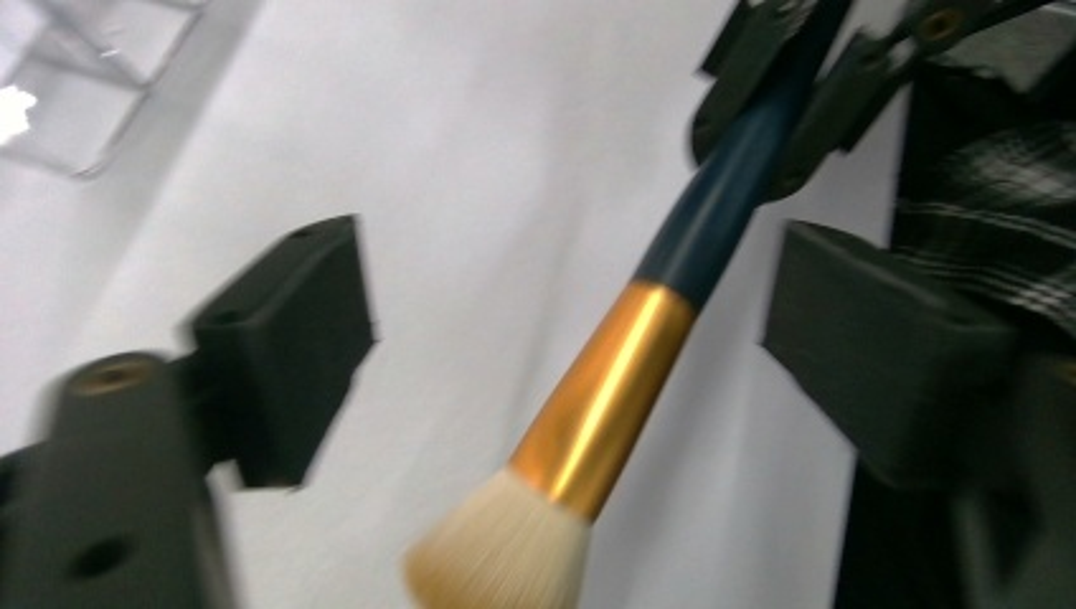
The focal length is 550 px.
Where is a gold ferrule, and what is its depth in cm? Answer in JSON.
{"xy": [572, 450], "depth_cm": 10.4}
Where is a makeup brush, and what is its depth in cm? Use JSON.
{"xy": [498, 559], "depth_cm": 9.6}
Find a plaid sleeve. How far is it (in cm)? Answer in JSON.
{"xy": [983, 229], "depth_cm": 23.1}
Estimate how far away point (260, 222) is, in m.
0.20
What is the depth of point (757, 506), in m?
0.17
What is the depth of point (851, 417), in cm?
8.1
